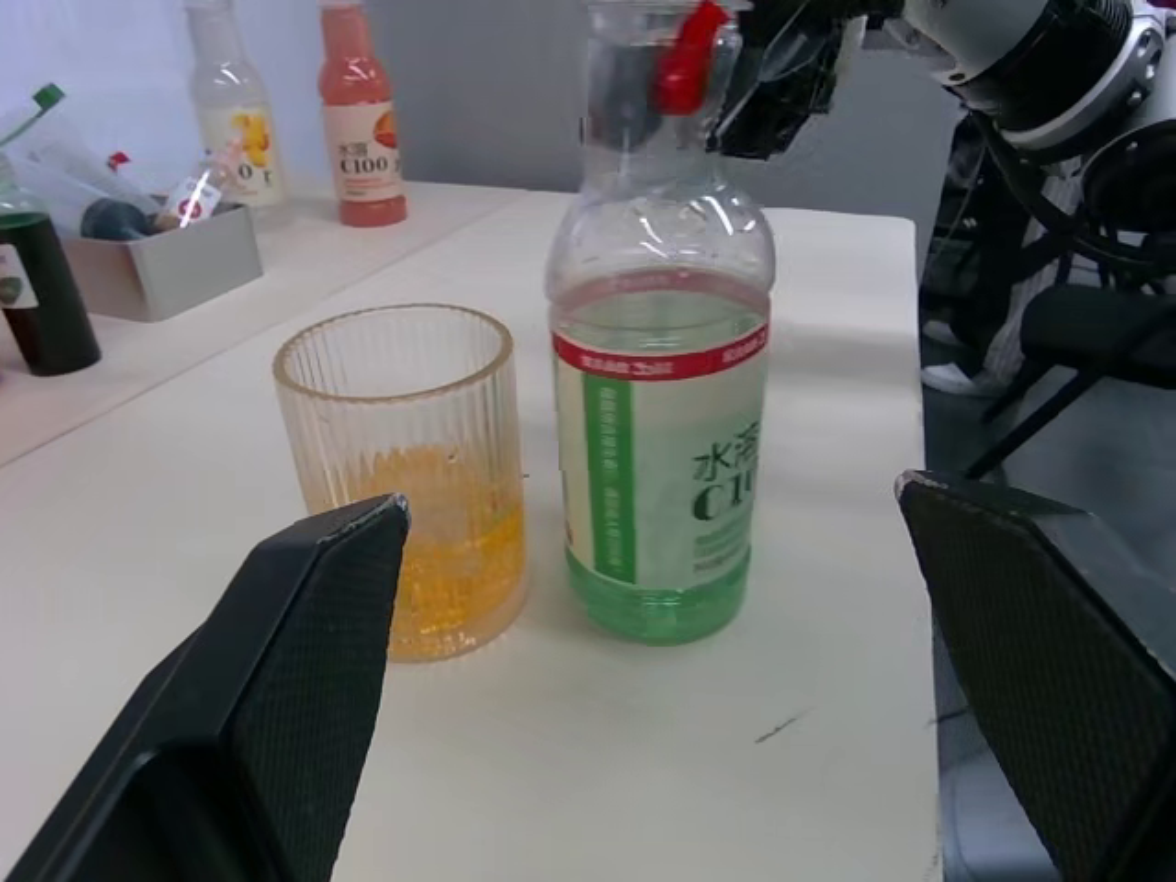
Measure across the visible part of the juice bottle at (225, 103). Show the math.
Real span: about 5.8 cm
Endpoints: (197, 110), (267, 94)
Span in pixels = sqrt((267 - 197)^2 + (110 - 94)^2) = 72 px
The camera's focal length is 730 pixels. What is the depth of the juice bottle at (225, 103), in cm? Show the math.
Distance = focal length * real span / span in pixels = 730 * 5.8 / 72 = 58.8 cm
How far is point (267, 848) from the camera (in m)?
0.061
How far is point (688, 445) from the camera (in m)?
0.192
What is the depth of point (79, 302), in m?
0.406
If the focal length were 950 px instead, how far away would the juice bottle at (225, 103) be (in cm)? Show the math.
Distance = focal length * real span / span in pixels = 950 * 5.8 / 72 = 76.5 cm
